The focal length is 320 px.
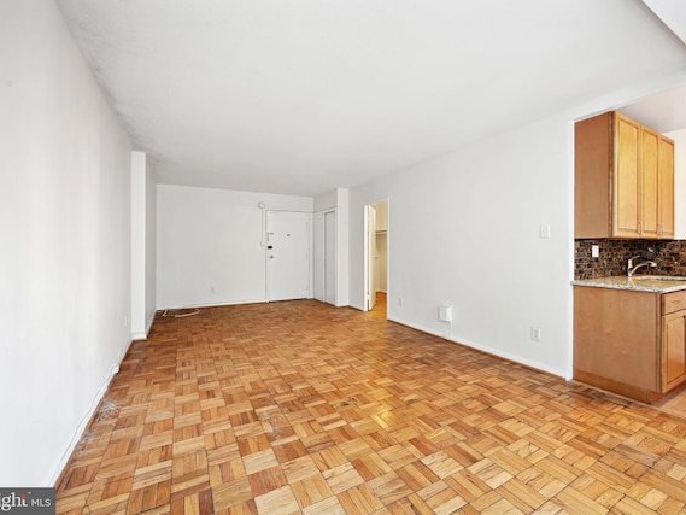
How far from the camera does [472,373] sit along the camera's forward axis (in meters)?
2.72

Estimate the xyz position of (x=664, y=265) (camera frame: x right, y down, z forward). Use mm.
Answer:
(3244, 86, 3059)

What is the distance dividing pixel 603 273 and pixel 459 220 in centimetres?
142

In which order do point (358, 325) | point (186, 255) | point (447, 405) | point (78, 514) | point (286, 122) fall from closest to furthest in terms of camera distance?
point (78, 514), point (447, 405), point (286, 122), point (358, 325), point (186, 255)

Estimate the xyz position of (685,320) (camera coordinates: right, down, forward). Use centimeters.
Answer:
(260, 48, 229)

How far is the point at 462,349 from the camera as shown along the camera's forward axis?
134 inches

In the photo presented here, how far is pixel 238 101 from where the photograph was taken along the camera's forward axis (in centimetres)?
252

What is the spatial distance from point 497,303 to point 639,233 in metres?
1.29

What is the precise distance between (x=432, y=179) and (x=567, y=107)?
5.27 feet

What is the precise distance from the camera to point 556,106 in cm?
250

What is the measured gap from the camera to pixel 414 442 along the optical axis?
1.77 meters

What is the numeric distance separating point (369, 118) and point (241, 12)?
56.5 inches

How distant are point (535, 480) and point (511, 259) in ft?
6.49

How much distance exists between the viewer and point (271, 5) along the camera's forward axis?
4.95 ft

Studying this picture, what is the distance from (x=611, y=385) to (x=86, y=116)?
411 centimetres

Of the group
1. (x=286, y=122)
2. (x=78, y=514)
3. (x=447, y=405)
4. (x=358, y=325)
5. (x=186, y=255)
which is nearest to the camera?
(x=78, y=514)

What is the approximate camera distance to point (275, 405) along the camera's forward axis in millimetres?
2226

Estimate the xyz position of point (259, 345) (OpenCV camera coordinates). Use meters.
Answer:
(-0.92, 0.98, 3.61)

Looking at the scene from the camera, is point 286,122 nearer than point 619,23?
No

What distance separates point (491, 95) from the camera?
2.33 meters

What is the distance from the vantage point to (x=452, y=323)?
3.66 meters

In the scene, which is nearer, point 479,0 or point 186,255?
point 479,0

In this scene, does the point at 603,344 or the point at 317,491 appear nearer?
the point at 317,491
